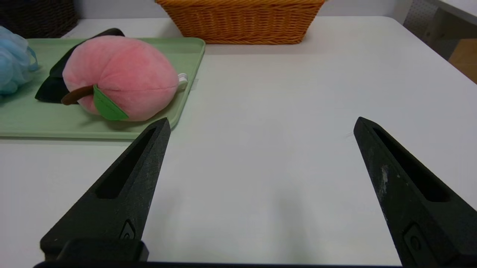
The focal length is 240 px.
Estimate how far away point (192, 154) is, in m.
0.250
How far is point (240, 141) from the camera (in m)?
0.261
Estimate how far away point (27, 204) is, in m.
0.213
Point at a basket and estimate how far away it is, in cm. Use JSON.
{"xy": [226, 21], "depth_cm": 40.6}
